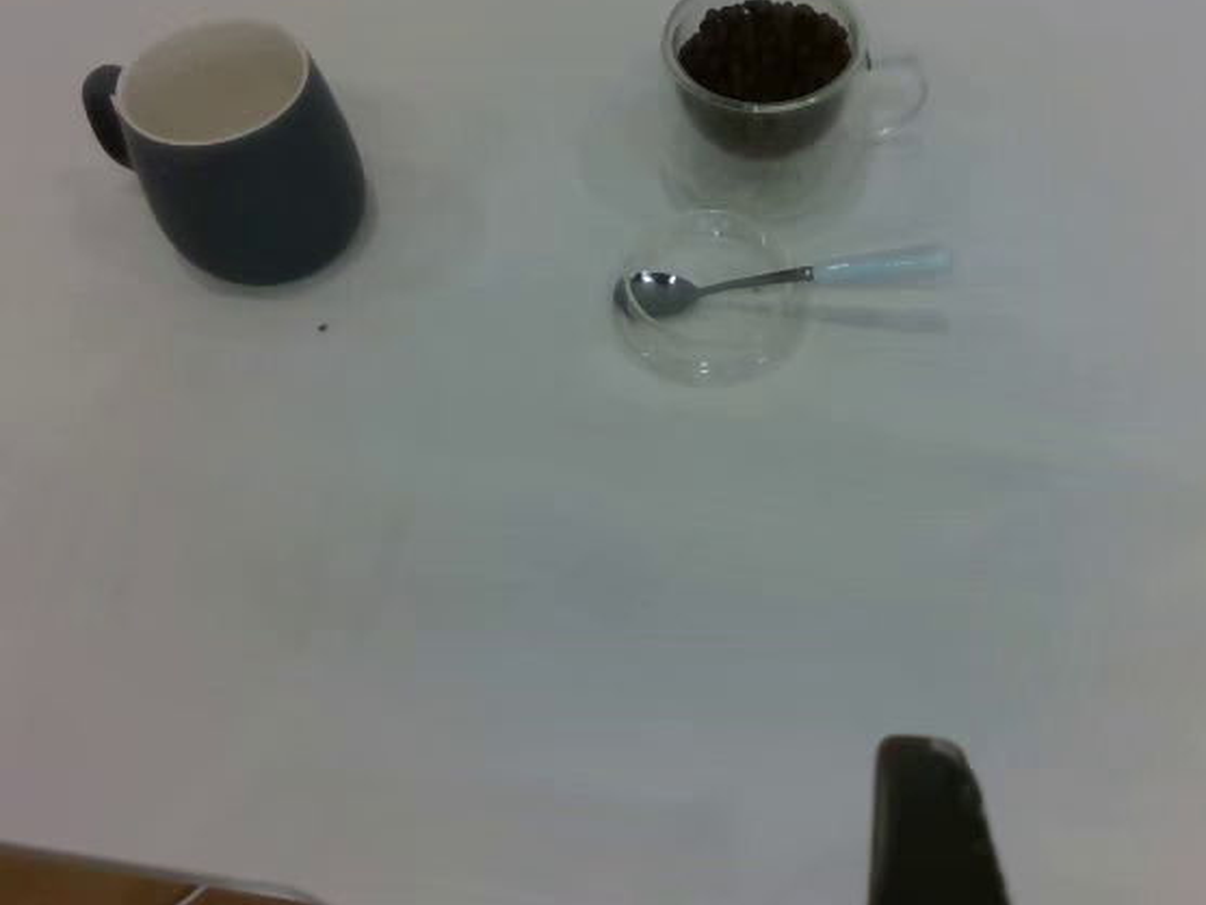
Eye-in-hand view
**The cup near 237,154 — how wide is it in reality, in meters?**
In reality, the cup near 237,154 is 0.090 m wide.

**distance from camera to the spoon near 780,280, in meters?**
The distance between the lens and the spoon near 780,280 is 0.599 m.

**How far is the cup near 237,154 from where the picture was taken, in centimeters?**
From the viewpoint of this photo, the cup near 237,154 is 53.3 cm away.

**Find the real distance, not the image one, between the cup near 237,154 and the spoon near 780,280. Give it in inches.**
From the cup near 237,154 to the spoon near 780,280 it is 9.3 in.

